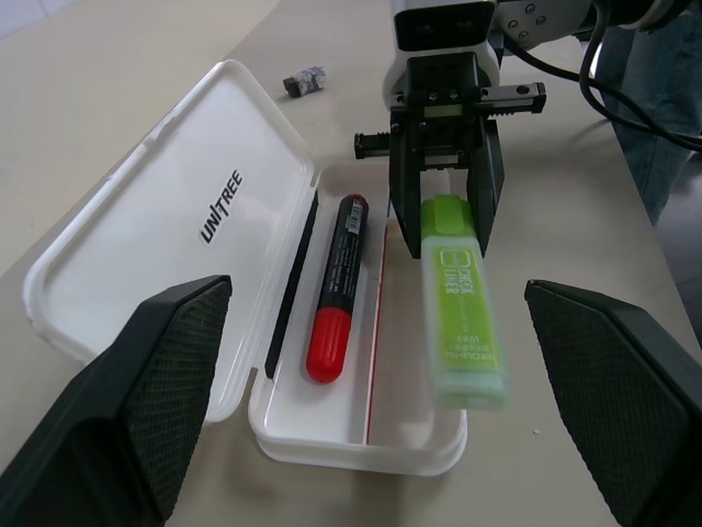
Let me check the distance from the green marker at pixel (463, 312) to point (619, 306). Roughly is fine. Reply in plain English.
Answer: Around 3 inches, point to point.
Say which is more distant from the camera: the green marker at pixel (463, 312) or point (619, 306). Reply in plain English.
Answer: The green marker at pixel (463, 312) lies farther out.
Can you tell me which is farther away, point (284, 291) or point (360, 495)? Reply in plain English.
Answer: Point (284, 291) is farther.
Compute the depth of point (398, 343) in camera coordinates. Roughly is fine. Reply in plain English.
Answer: Roughly 8 inches from the viewpoint.
